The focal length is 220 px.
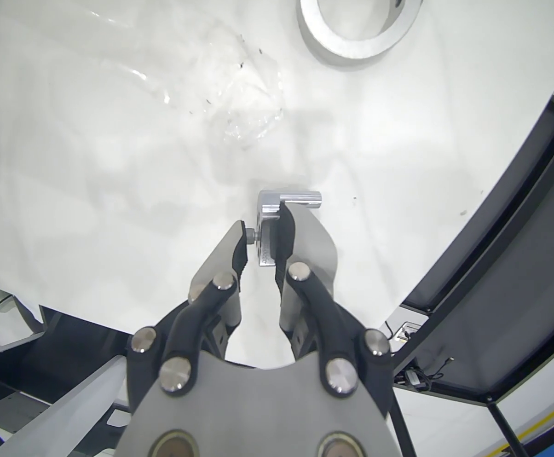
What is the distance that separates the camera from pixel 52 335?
1.514 ft

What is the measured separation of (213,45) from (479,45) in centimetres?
13.0

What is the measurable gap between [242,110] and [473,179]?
140mm

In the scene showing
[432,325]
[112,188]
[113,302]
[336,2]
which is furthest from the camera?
[432,325]

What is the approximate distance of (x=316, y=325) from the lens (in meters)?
0.071

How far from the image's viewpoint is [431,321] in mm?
447

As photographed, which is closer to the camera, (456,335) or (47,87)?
(47,87)

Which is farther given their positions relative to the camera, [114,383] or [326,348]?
[114,383]

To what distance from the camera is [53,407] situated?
0.982 feet

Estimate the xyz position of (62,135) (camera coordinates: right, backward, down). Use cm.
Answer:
(-13.0, -11.8, -5.6)

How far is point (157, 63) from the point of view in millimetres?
101

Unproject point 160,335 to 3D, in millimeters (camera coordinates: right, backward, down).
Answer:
(-38, -70, 35)

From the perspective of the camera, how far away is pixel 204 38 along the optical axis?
96 millimetres

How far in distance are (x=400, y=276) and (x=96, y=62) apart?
228 millimetres

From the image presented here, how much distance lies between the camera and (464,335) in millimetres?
449

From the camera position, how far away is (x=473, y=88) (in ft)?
0.336

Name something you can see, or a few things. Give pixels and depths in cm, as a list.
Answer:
- small metal fitting (290, 198): 12.5 cm
